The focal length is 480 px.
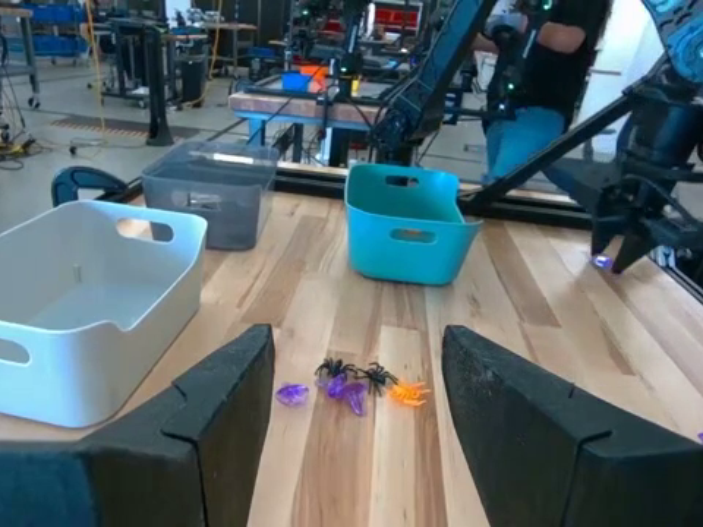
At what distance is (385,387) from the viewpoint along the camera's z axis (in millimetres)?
366

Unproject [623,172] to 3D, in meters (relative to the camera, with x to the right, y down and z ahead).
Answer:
(0.297, -0.101, 0.539)

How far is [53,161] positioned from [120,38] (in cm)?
168.5

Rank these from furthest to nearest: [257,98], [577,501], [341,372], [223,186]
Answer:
[257,98]
[223,186]
[341,372]
[577,501]

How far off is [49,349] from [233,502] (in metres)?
0.24

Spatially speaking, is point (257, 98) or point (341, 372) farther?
point (257, 98)

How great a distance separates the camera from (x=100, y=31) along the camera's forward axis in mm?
4569

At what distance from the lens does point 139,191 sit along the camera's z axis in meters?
0.64

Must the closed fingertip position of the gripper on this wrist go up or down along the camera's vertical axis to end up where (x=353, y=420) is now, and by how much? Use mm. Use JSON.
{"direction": "down", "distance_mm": 90}

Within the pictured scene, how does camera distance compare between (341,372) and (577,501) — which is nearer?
(577,501)

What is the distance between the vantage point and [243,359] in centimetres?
8.3

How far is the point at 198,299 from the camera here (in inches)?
16.44

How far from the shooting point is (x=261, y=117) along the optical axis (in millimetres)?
1733

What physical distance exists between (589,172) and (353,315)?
1.132 feet

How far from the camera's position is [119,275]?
1.463 feet

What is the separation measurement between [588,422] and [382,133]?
0.69 m

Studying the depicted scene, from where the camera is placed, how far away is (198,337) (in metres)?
0.39

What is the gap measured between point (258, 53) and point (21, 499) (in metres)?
4.20

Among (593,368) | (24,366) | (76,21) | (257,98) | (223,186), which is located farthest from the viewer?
(76,21)

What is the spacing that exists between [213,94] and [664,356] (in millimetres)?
5537

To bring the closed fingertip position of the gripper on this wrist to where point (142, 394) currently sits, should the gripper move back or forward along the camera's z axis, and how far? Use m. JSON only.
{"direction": "forward", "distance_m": 0.216}

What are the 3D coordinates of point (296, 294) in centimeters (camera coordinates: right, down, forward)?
(-5.6, 3.2, 47.6)

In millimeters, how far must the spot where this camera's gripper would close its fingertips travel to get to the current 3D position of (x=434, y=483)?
219

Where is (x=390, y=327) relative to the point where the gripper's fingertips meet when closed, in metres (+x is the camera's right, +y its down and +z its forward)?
(0.032, 0.039, 0.333)

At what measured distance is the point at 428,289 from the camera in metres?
0.52

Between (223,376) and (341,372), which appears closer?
(223,376)

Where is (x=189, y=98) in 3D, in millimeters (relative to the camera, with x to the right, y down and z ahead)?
(-1672, -1698, 4786)
